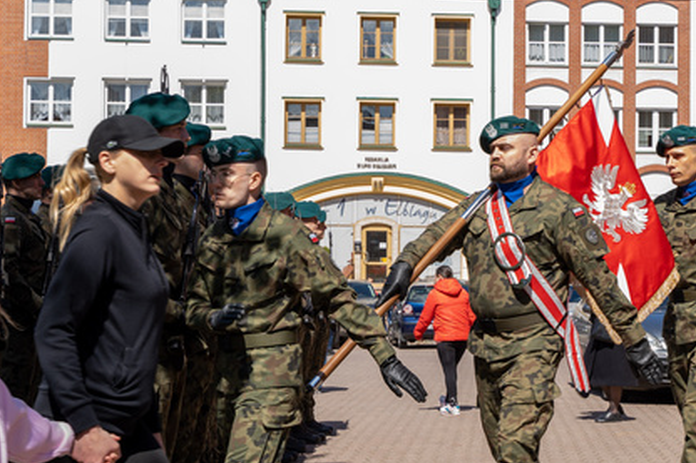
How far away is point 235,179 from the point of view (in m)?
5.64

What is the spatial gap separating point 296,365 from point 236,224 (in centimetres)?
64

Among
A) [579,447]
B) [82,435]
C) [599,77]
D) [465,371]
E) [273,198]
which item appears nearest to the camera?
[82,435]

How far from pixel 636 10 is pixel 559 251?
40.0 m

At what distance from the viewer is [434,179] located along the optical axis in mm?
44322

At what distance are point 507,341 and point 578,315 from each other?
1455 centimetres

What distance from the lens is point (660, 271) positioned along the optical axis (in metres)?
7.63

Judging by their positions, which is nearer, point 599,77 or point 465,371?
point 599,77

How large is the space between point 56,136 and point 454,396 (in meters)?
30.9

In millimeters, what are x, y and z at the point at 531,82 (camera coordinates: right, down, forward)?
(6117, -4973, 44404)

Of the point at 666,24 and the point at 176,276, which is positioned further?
the point at 666,24

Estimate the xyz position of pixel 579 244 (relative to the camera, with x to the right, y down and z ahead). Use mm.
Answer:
(1125, 65, 6432)

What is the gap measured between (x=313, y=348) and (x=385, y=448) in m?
1.44

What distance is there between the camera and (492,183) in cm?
664

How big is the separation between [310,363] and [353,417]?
4.14m

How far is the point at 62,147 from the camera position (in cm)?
4460

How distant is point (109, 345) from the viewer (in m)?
4.29

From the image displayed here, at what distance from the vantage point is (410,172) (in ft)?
146

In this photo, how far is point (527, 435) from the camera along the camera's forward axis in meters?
6.18

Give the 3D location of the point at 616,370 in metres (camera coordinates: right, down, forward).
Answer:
(2.89, 1.50, 14.22)

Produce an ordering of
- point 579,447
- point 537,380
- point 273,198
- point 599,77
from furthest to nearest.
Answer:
1. point 579,447
2. point 273,198
3. point 599,77
4. point 537,380

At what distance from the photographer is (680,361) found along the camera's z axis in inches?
289
